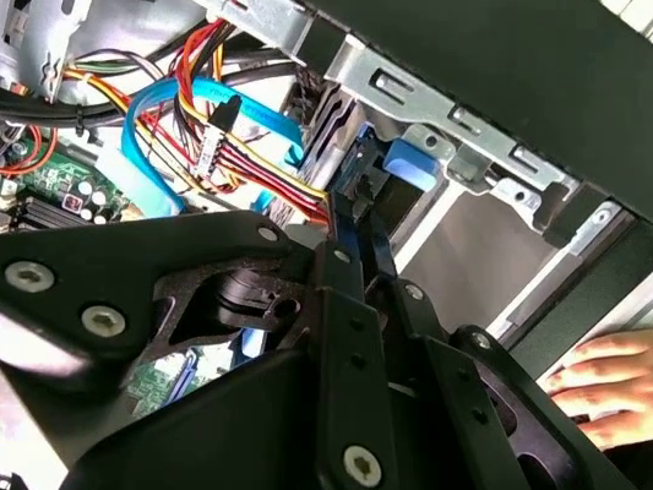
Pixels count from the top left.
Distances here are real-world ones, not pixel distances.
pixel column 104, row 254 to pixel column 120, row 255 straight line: 0.1 in
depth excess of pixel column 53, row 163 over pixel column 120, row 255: 8.3 in
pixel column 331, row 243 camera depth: 4.9 in
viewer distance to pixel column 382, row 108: 5.3 in
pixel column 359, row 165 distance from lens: 6.3 in
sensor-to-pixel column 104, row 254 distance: 3.2 in
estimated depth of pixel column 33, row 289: 2.7 in
